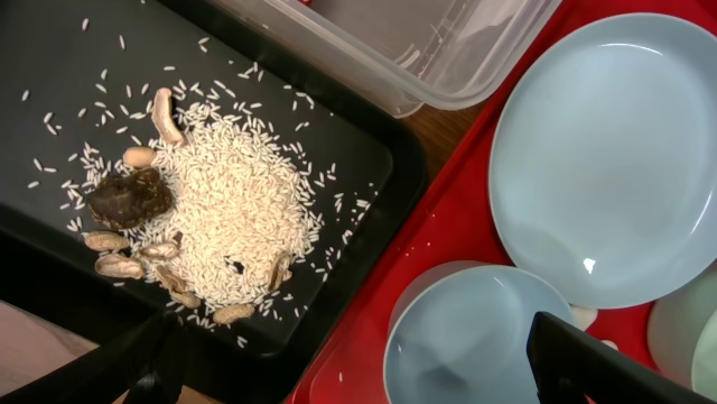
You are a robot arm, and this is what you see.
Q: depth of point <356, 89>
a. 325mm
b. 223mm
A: b.
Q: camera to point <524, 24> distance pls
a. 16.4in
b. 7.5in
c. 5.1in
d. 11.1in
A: c.
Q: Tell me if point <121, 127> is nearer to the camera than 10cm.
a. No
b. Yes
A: a.
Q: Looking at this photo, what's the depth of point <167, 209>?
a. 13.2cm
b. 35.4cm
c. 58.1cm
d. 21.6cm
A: d.
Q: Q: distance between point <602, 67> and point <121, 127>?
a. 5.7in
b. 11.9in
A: b.
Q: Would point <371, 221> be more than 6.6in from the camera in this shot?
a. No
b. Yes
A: b.
